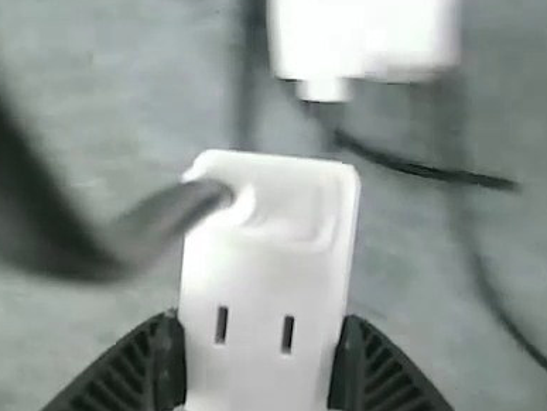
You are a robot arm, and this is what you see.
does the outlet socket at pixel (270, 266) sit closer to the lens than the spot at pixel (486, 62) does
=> yes
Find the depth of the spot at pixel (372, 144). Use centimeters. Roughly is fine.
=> 23 centimeters
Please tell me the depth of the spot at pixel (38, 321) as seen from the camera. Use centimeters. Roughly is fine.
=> 24 centimeters
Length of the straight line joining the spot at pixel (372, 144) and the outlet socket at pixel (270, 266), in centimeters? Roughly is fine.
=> 12 centimeters
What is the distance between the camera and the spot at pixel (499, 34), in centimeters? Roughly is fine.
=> 23 centimeters
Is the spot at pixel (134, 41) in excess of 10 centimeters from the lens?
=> yes
